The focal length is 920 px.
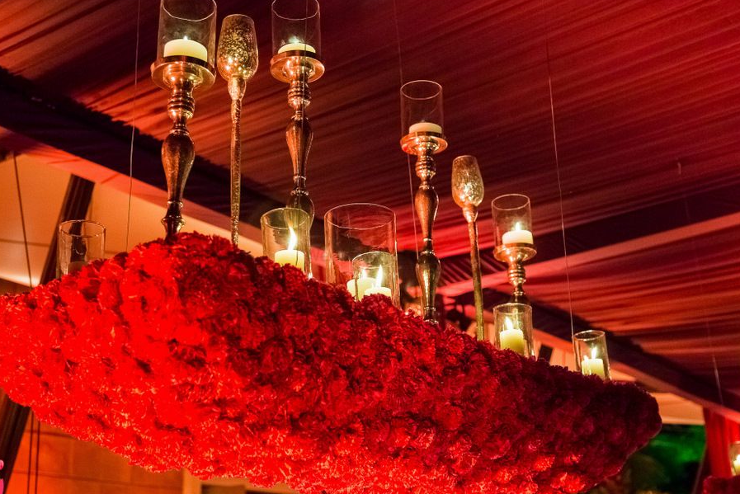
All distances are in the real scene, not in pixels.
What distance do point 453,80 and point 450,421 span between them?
179cm

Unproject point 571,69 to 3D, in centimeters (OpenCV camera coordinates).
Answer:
(79, -70, 365)

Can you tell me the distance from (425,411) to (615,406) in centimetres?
80

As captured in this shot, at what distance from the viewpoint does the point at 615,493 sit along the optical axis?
11.0 m

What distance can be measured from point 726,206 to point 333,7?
254cm

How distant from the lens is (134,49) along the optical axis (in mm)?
3471

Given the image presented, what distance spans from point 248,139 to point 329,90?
580mm

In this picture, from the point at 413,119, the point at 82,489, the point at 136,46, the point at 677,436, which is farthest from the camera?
the point at 677,436

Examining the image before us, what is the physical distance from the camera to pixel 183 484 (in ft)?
20.8

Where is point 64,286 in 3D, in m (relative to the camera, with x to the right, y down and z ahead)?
(-0.62, 0.08, 1.86)

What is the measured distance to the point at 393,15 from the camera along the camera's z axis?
330 centimetres

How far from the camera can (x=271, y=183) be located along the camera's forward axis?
181 inches

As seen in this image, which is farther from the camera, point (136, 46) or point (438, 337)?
point (136, 46)

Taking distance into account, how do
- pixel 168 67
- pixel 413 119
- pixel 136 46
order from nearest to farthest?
pixel 168 67 → pixel 413 119 → pixel 136 46

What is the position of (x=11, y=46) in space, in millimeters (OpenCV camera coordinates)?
(-1324, -741, 3406)

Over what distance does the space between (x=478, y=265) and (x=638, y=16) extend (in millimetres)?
1165

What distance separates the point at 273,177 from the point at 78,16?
4.81ft

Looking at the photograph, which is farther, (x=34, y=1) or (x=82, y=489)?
(x=82, y=489)

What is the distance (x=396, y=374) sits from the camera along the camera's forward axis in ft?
6.80

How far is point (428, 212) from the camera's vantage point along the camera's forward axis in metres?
2.74

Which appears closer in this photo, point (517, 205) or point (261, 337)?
point (261, 337)

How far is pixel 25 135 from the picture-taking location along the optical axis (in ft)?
12.0

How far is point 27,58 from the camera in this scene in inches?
137
